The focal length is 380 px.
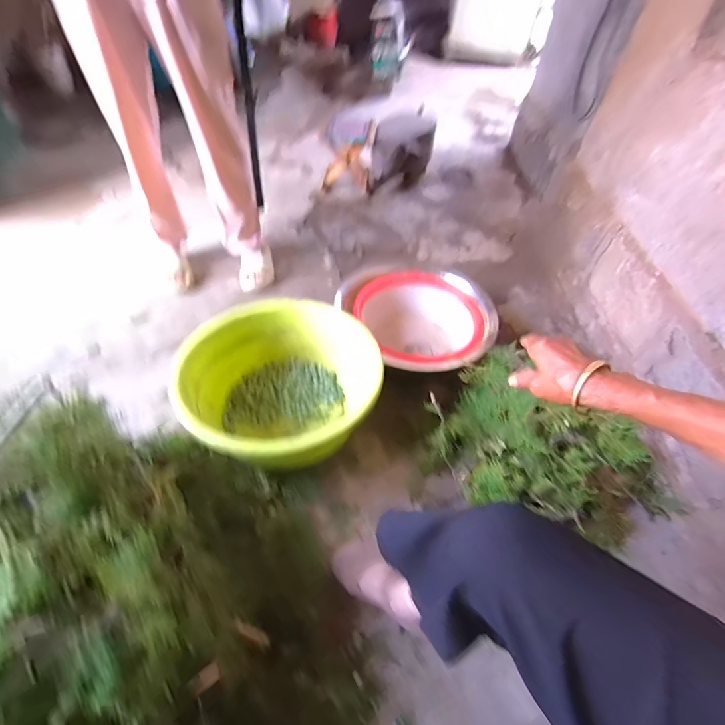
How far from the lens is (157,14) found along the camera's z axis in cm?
81.4

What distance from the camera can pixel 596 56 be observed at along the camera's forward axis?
53.74 inches

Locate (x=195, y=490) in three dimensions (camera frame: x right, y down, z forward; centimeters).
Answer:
(-32.7, 25.1, 75.3)

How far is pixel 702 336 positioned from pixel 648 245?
1.142ft

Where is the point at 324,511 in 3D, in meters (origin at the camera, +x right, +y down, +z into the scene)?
(-0.082, 0.320, 0.827)

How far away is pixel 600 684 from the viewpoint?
338 mm

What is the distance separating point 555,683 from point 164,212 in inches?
53.77

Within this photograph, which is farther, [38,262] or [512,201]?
[512,201]

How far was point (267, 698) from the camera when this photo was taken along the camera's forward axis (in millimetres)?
581

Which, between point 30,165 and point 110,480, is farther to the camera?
point 30,165

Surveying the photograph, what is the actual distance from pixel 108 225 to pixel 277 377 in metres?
1.05

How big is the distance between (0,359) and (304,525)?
104.2cm

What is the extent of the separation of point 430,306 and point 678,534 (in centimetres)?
79.9

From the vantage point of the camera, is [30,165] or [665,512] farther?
[30,165]

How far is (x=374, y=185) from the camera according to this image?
5.709 feet

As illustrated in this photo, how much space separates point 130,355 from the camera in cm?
108.9

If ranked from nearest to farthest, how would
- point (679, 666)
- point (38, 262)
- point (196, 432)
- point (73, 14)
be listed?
point (679, 666) < point (196, 432) < point (73, 14) < point (38, 262)

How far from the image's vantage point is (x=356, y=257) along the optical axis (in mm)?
1456

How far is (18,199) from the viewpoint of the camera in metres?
1.63

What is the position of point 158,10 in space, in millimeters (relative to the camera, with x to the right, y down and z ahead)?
(-430, -743, 810)

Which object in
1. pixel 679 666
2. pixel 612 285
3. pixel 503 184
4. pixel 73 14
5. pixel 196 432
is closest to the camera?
pixel 679 666

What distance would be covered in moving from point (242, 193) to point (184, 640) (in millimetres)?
1121

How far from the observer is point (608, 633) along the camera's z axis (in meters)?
0.34
